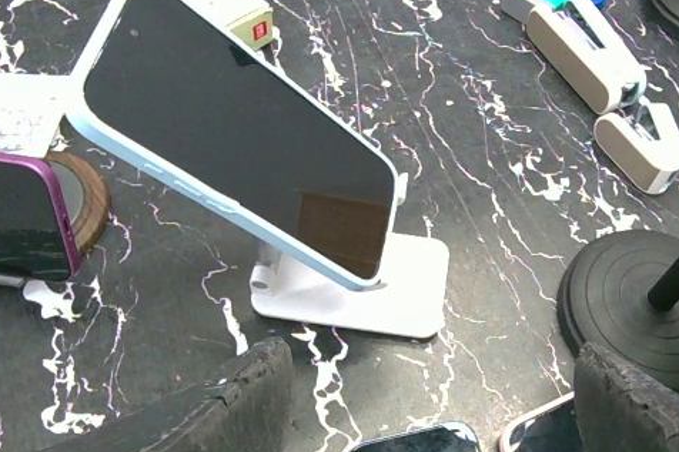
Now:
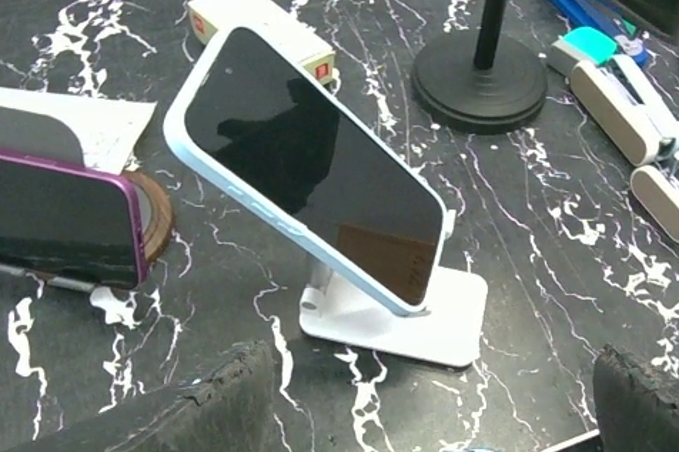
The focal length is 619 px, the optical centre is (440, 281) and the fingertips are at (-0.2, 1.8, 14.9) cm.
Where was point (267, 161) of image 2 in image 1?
[190, 133]
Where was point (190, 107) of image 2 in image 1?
[89, 78]
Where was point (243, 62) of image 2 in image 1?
[151, 21]
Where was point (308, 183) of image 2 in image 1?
[241, 155]
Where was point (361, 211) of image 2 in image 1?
[306, 182]
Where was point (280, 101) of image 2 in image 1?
[199, 66]
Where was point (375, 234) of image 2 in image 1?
[340, 200]
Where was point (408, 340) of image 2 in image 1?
[367, 313]
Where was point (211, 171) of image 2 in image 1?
[123, 149]
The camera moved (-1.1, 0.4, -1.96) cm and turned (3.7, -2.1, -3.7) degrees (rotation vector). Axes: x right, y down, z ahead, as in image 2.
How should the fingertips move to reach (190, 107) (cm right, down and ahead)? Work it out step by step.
Same point in image 1: (89, 78)
Lens distortion: small
Corrected for the turn = (89, 78) rotated by (-3.7, 2.1, 3.7) degrees = (137, 104)
Parallax in x = 137 - 190 = -53 px
Pixels from centre = 137 - 440 = -303 px
Depth = (focal length × move right - pixels from centre × move ahead) / parallax = (619 × (-1.1) - (-303) × (-1.96)) / (-53) = (-680.9 - 593.88) / (-53) = -1274.78 / (-53) = 24.1 cm
Right of the camera = (x - centre x) × depth / focal length = (190 - 440) × 24.1 / 619 = -9.7 cm
Down from the camera = (y - centre y) × depth / focal length = (107 - 281) × 24.1 / 619 = -6.8 cm
From the fingertips = (right, down, depth) - fingertips = (-9.7, -6.8, 24.1) - (-0.2, 1.8, 14.9) = (-9.5, -8.6, 9.2) cm
Would the fingertips close on that exact spot? no
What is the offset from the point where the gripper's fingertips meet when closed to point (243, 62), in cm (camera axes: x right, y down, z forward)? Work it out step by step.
Same point in image 1: (151, 21)
Lens distortion: small
Corrected for the turn = (151, 21) rotated by (-3.7, 2.1, 3.7) degrees = (200, 54)
Parallax in x = 200 - 243 = -43 px
Pixels from centre = 200 - 440 = -240 px
Depth = (focal length × move right - pixels from centre × move ahead) / parallax = (619 × (-1.1) - (-240) × (-1.96)) / (-43) = (-680.9 - 470.4) / (-43) = -1151.3 / (-43) = 26.8 cm
Right of the camera = (x - centre x) × depth / focal length = (243 - 440) × 26.8 / 619 = -8.5 cm
Down from the camera = (y - centre y) × depth / focal length = (62 - 281) × 26.8 / 619 = -9.5 cm
From the fingertips = (right, down, depth) - fingertips = (-8.5, -9.5, 26.8) - (-0.2, 1.8, 14.9) = (-8.3, -11.3, 11.9) cm
Would the fingertips close on that exact spot? no
